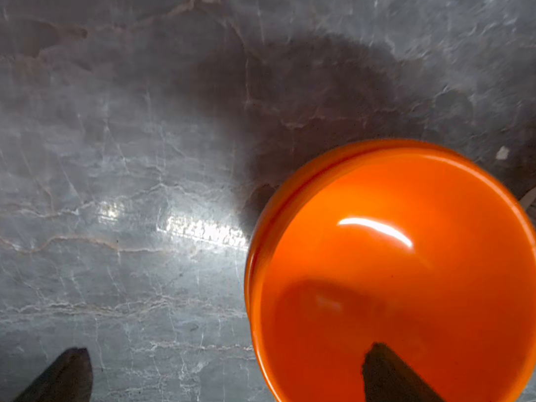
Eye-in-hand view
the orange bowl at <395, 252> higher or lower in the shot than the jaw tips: higher
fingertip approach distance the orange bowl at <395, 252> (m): 0.066
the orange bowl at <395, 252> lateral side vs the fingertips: right
